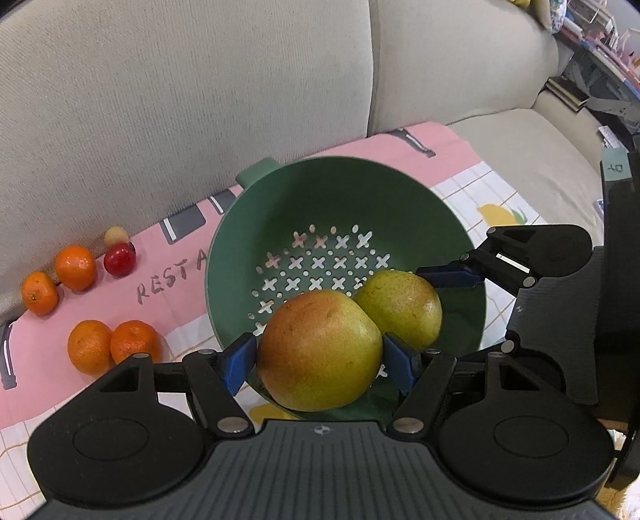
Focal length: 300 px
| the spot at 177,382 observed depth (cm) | 8.7 |
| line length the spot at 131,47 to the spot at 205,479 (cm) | 29.1 |
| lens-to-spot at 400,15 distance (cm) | 28.6 |
